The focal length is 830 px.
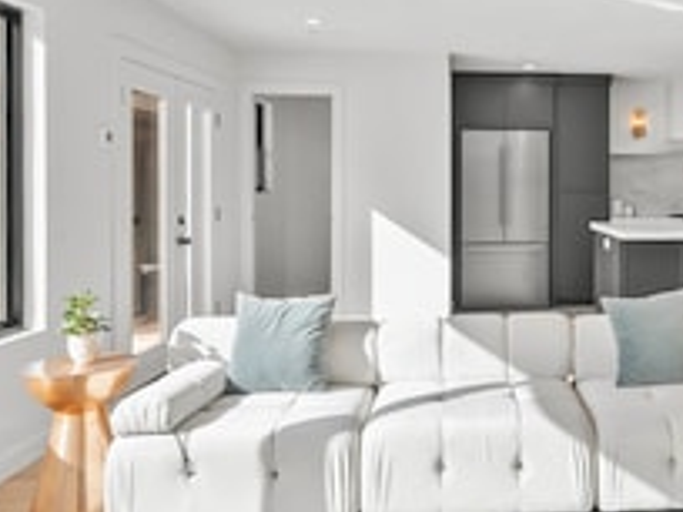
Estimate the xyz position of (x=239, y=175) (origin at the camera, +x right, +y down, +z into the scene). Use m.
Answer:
(-0.79, -0.74, 7.96)

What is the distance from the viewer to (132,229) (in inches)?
220

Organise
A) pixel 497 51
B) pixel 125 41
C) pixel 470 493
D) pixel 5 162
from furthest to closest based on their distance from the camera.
pixel 497 51
pixel 125 41
pixel 5 162
pixel 470 493

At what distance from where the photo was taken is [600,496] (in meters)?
3.06

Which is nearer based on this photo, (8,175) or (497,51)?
(8,175)

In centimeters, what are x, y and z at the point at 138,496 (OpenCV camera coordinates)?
(-65, 84, 332)

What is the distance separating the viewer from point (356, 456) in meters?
3.22

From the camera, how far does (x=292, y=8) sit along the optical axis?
5.91m

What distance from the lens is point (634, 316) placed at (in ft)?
11.4

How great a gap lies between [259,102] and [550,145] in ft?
9.76

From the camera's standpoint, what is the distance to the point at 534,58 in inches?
296

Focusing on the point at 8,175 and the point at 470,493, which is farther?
the point at 8,175

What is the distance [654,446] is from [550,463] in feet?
1.32

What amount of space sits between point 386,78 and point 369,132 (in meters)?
0.51

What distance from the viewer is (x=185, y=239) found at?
21.9ft

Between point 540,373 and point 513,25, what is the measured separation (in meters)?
3.33

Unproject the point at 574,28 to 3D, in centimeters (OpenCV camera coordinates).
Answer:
(179, -175, 606)

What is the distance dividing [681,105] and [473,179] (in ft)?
7.84

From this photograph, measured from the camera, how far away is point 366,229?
779 cm

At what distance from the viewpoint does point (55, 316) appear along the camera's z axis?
460cm

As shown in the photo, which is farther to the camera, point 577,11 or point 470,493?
point 577,11

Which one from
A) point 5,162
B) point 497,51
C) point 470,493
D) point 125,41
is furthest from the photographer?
point 497,51

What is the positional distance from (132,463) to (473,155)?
224 inches
